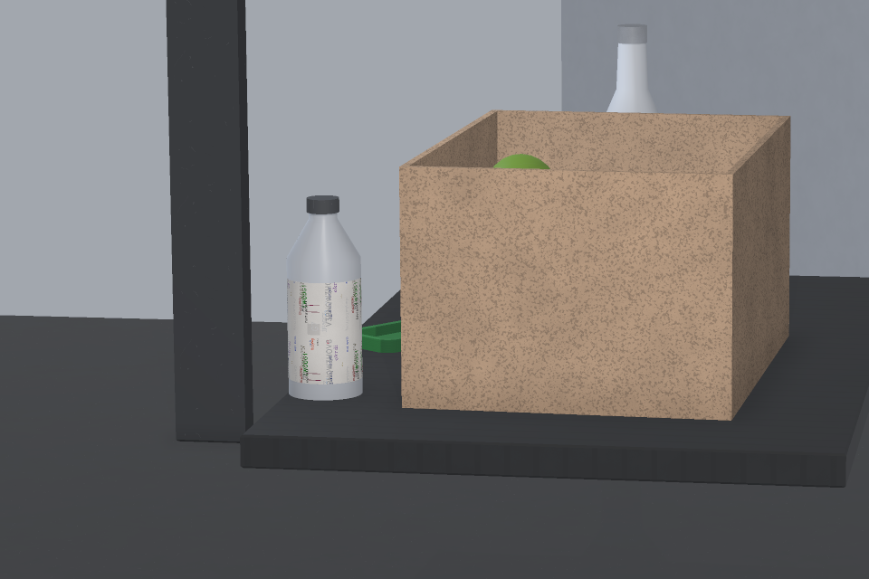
<question>Q: distance between the bottle near (324, 308) and the spot at (367, 531)?</question>
<answer>Just about 3.02 m.</answer>
<question>Please tell me whether the spot at (206, 150) or the bottle near (324, 308) is farther from the camera.</question>
<answer>The spot at (206, 150) is the farther one.</answer>
<question>Find the real distance, not the image one, between the spot at (616, 261) and the spot at (339, 257).</question>
<answer>I'd say 0.26 m.</answer>
<question>Compute the depth of the spot at (241, 222) in camera coordinates.</question>
<answer>About 6.85 m.</answer>
